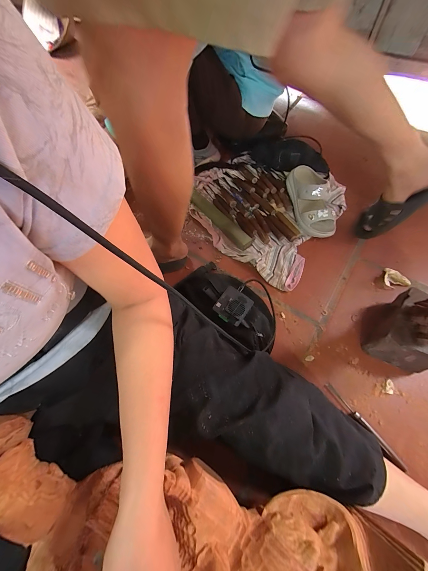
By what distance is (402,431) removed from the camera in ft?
1.569

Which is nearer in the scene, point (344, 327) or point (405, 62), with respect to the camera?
point (344, 327)

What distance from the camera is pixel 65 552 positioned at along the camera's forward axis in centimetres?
26.2

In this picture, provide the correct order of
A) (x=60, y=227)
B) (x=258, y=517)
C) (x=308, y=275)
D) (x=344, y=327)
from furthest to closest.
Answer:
(x=308, y=275) > (x=344, y=327) > (x=258, y=517) > (x=60, y=227)

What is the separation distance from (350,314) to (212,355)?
42.5 centimetres

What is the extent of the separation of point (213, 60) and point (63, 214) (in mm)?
830

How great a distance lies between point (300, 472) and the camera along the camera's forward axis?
373mm

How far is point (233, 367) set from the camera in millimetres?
386

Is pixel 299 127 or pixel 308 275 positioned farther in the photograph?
pixel 299 127

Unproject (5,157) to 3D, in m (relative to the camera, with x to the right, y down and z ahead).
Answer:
(-0.102, -0.062, 0.111)

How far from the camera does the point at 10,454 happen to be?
264 mm

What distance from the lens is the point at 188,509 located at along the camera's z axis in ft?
0.968

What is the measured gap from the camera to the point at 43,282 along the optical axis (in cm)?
17.2

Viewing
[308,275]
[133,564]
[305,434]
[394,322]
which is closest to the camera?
[133,564]

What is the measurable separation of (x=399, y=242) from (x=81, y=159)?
0.829 m

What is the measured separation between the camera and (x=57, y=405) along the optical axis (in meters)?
0.312

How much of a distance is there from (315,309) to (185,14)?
0.591 meters

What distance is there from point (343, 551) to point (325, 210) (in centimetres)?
69.4

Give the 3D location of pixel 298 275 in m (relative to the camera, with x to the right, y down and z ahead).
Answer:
(0.244, -0.028, 0.653)

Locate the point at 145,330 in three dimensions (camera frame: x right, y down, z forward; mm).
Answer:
(-79, 52, 262)

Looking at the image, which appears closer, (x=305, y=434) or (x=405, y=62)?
(x=305, y=434)

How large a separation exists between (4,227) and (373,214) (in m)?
0.787

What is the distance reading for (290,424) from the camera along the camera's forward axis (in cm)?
36.4
